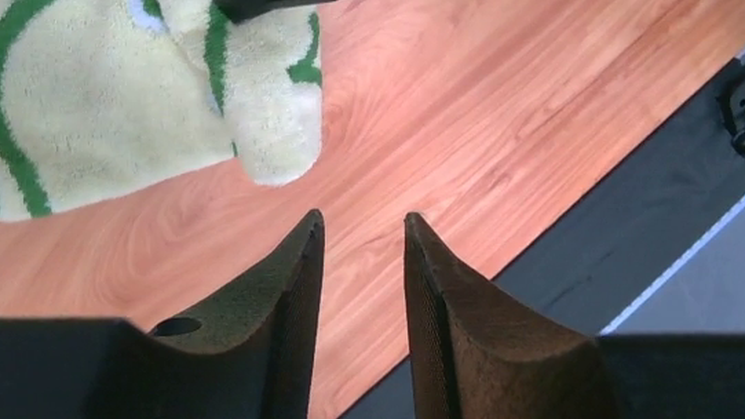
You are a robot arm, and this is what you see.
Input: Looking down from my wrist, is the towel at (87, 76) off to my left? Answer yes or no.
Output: yes
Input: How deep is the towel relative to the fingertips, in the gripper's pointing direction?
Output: Looks like 0.075 m.
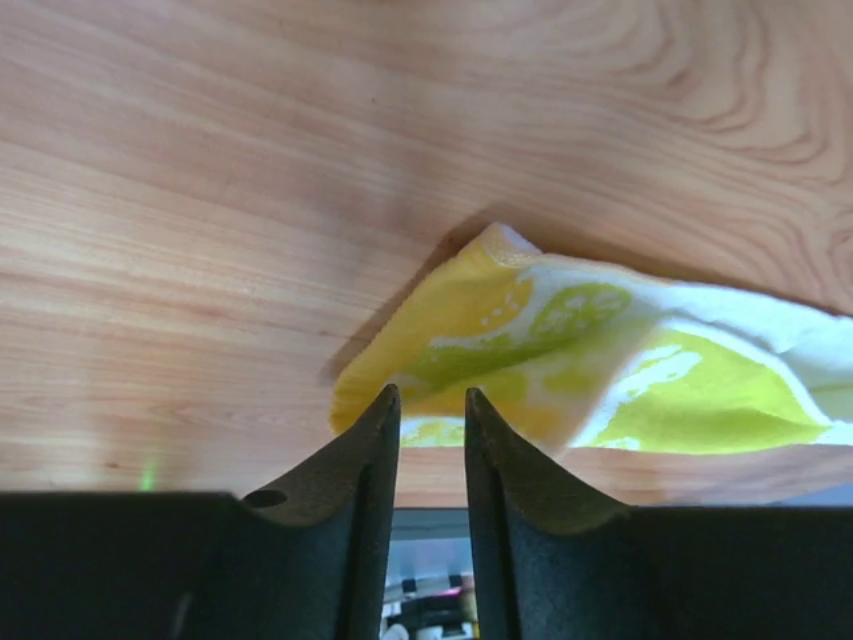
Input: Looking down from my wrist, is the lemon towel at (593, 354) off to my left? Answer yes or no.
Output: no
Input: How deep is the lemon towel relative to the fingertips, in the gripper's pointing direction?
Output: Looks like 0.038 m.
